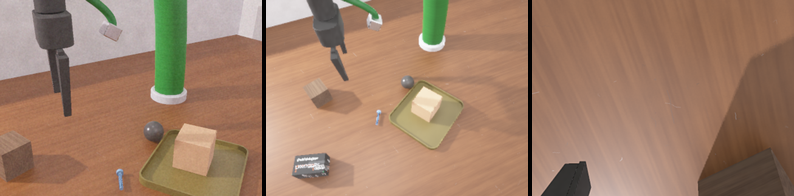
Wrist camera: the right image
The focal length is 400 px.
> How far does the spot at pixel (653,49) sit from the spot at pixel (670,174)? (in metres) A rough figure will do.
0.09
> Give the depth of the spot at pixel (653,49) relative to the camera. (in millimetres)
213
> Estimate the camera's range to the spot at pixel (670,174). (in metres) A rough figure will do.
0.25
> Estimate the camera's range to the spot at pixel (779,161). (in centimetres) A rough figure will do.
25
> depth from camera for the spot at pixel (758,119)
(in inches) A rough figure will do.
9
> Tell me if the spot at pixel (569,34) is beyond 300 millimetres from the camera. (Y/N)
N.
